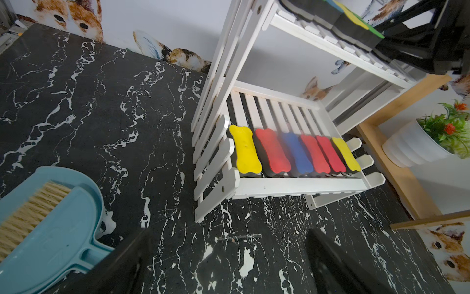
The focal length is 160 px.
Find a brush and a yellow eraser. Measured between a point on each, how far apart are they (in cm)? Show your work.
Brush: at (35, 215), depth ≈ 21.0 cm
Yellow eraser: at (248, 163), depth ≈ 21.0 cm
Offset across the image ≈ 28.1 cm
Depth offset = 21.0 − 21.0 = 0.0 cm
Straight-line distance = √(offset across the image² + depth offset²) = √(28.1² + 0.0²) = 28.1 cm
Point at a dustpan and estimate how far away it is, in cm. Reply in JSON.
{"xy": [61, 248], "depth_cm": 19.8}
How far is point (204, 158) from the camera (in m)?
0.28
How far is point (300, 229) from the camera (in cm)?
36.4
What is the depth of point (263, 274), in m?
0.29
